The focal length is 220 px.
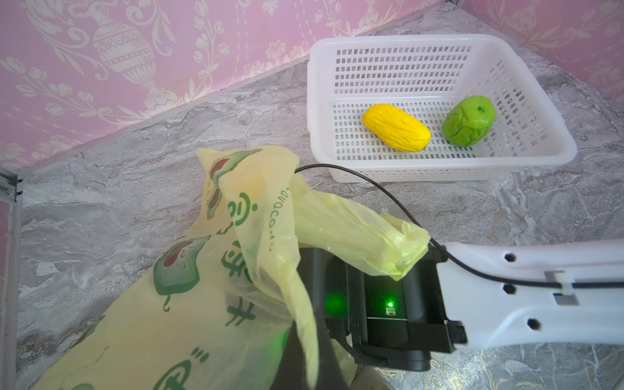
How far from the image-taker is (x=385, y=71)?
1.470 feet

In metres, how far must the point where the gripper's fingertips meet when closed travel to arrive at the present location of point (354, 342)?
0.087

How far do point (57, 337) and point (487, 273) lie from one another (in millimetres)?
498

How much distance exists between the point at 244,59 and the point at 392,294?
0.531m

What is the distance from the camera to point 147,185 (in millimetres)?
395

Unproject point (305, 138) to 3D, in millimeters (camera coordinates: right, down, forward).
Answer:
(-9, -96, 427)

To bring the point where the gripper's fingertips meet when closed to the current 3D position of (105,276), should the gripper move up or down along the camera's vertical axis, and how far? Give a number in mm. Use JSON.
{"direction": "down", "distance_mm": 69}

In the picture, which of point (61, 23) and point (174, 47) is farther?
point (174, 47)

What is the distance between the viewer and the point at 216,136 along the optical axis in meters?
0.440

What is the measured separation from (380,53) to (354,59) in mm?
51

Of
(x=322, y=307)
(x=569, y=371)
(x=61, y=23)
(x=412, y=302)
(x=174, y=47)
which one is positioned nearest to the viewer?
(x=322, y=307)

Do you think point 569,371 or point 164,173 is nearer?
point 569,371

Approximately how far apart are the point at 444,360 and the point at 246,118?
0.490 m

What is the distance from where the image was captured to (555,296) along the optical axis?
0.411 feet

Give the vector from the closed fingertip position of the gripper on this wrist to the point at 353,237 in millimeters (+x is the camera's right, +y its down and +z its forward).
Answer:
(30, -23, 50)

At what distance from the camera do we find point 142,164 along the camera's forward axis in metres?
0.415

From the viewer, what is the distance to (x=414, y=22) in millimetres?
608

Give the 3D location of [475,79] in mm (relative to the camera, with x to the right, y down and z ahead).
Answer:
(326, -205, 429)

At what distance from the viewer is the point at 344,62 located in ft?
1.453

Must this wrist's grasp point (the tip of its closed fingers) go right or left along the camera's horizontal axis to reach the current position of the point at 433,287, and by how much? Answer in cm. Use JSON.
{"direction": "right", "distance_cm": 9.0}

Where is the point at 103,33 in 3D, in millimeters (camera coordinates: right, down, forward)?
(-337, -241, 357)

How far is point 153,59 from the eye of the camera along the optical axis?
417mm

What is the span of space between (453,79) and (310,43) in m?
0.340

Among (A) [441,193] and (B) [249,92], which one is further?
(B) [249,92]

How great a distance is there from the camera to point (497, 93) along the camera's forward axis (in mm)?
384

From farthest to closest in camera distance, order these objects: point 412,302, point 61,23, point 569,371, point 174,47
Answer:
point 174,47 > point 61,23 > point 569,371 > point 412,302

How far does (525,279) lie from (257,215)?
166mm
